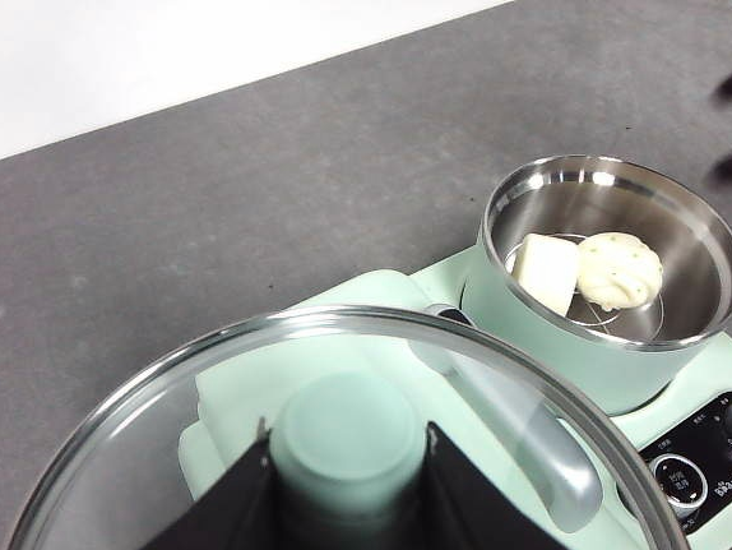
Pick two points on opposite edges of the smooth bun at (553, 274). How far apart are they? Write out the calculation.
True size ≈ 3.9 cm
Endpoints: (514, 263), (575, 281)
Size in pixels = sqrt((575 - 514)^2 + (281 - 263)^2) = 64 px
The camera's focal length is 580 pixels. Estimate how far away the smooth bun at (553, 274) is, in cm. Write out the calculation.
Distance = focal length * true size / size in pixels = 580 * 3.9 / 64 = 35.3 cm
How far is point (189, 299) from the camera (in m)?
0.496
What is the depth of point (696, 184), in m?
0.604
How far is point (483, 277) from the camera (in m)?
0.362
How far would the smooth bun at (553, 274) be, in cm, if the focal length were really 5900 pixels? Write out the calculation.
Distance = focal length * true size / size in pixels = 5900 * 3.9 / 64 = 359.5 cm
